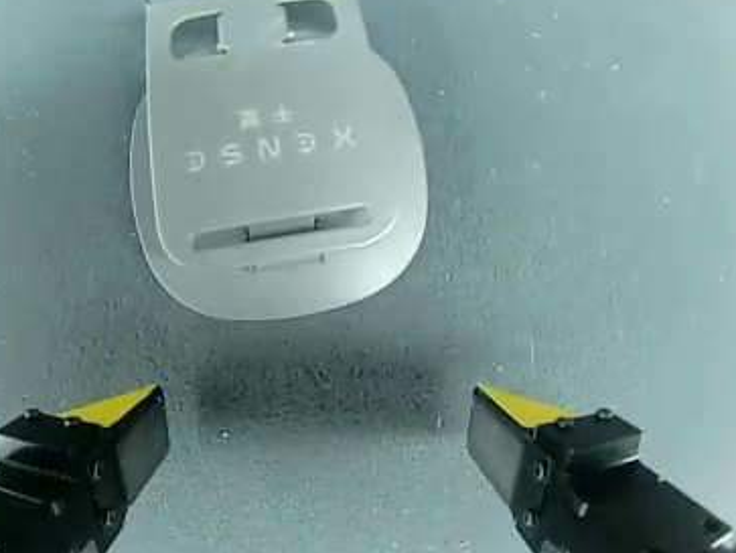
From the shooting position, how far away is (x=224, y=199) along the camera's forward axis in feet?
0.308

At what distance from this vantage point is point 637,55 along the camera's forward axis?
0.136 metres

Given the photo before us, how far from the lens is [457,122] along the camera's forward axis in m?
0.124

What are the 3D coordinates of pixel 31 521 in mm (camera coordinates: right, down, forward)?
(-51, 41, 43)

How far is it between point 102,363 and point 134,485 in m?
0.046

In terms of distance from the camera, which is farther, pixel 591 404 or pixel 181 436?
pixel 591 404

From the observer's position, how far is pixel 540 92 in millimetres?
128

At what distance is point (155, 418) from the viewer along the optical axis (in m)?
0.092

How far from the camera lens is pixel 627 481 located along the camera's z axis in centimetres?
6.4

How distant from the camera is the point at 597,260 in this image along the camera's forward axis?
0.437ft

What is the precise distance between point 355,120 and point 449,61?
0.160 feet

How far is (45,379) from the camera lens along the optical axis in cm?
10.6

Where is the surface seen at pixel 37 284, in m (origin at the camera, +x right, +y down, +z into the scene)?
(-0.103, 0.004, 0.105)

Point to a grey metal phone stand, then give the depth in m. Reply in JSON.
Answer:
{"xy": [280, 173], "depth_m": 0.096}

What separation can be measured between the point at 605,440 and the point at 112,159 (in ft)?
0.473

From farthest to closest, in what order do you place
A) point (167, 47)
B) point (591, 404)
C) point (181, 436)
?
1. point (591, 404)
2. point (181, 436)
3. point (167, 47)

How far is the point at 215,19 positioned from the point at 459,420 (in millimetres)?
138

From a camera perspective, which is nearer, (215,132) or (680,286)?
(215,132)
